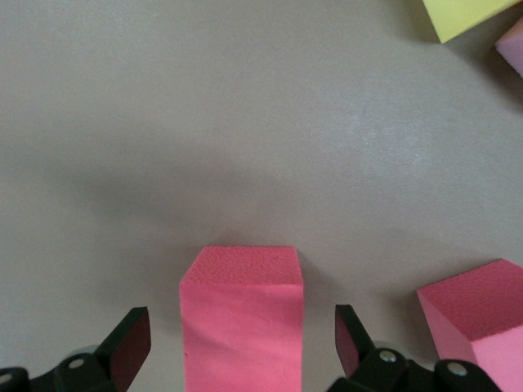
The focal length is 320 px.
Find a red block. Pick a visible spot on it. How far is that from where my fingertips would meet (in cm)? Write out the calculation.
Where the fingertips would meet: pixel (242, 312), depth ~ 16.4 cm
Red block: pixel (242, 315), depth ~ 14.9 cm
Ahead = object depth - fingertip depth = 14.9 - 16.4 = -1.5 cm
Right of the fingertips ~ 0.1 cm
Down from the fingertips ~ -0.4 cm
Total distance = sqrt(ahead**2 + right**2 + down**2) = sqrt((-1.5)**2 + 0.1**2 + (-0.4)**2) = 1.6 cm
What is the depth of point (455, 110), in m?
0.191
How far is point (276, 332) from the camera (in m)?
0.150
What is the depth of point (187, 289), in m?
0.148
